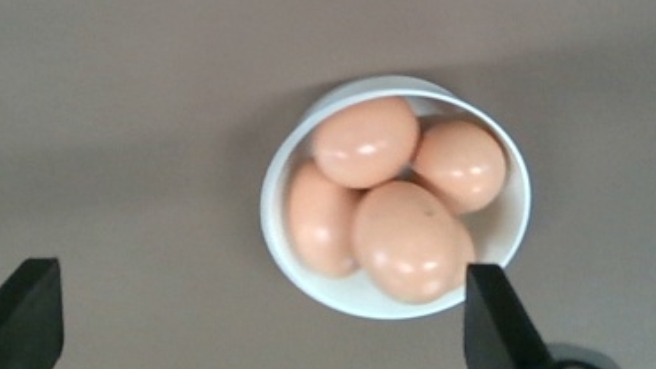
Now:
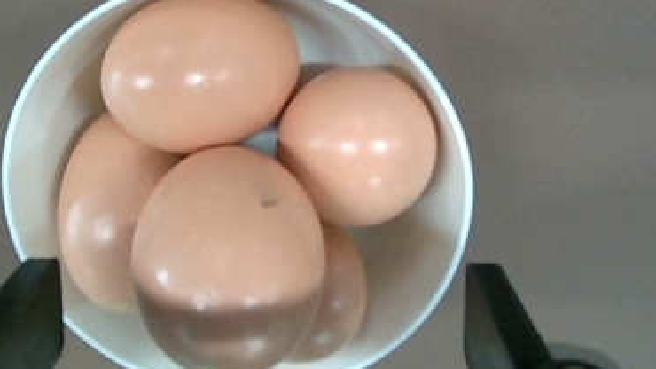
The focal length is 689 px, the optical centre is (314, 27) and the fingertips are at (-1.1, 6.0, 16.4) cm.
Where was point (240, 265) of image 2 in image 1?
[421, 248]
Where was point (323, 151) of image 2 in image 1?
[444, 177]
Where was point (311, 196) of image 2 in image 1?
[441, 202]
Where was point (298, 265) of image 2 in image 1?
[449, 242]
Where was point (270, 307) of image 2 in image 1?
[439, 266]
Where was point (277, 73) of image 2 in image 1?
[409, 136]
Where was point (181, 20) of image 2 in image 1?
[354, 119]
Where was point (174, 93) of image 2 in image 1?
[357, 158]
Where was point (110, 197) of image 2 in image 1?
[327, 216]
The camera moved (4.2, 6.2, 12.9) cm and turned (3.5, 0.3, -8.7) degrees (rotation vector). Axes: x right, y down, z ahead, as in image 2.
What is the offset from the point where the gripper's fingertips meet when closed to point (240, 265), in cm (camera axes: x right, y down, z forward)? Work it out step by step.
Same point in image 1: (421, 248)
Lens distortion: small
With the camera's turn undone = (421, 248) rotated by (-3.5, -0.3, 8.7) degrees = (381, 309)
Parallax in x = 381 − 240 = 141 px
Pixels from centre = 381 − 314 = 67 px
Depth = (focal length × move right − pixels from centre × move ahead) ÷ parallax = (689 × 4.2 − 67 × 12.9) ÷ 141 = (2893.8 − 864.3) ÷ 141 = 2029.5 ÷ 141 = 14.4 cm
Right of the camera = (x − centre x) × depth ÷ focal length = (240 − 314) × 14.4 ÷ 689 = -1.5 cm
Down from the camera = (y − centre y) × depth ÷ focal length = (265 − 27) × 14.4 ÷ 689 = 5.0 cm
From the fingertips = (right, down, depth) − fingertips = (-1.5, 5.0, 14.4) − (-1.1, 6.0, 16.4) = (-0.4, -1.0, -2.0) cm
Would closing now pinch that exact spot? maybe
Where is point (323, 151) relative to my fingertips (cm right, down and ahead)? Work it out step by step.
Same point in image 1: (444, 177)
Lens distortion: small
With the camera's turn undone = (444, 177) rotated by (-3.5, -0.3, 8.7) degrees = (415, 240)
Parallax in x = 415 − 323 = 92 px
Pixels from centre = 415 − 314 = 101 px
Depth = (focal length × move right − pixels from centre × move ahead) ÷ parallax = (689 × 4.2 − 101 × 12.9) ÷ 92 = (2893.8 − 1302.9) ÷ 92 = 1590.9 ÷ 92 = 17.3 cm
Right of the camera = (x − centre x) × depth ÷ focal length = (323 − 314) × 17.3 ÷ 689 = 0.2 cm
Down from the camera = (y − centre y) × depth ÷ focal length = (151 − 27) × 17.3 ÷ 689 = 3.1 cm
From the fingertips = (right, down, depth) − fingertips = (0.2, 3.1, 17.3) − (-1.1, 6.0, 16.4) = (1.3, -2.9, 0.9) cm
Would closing now pinch that exact spot? no
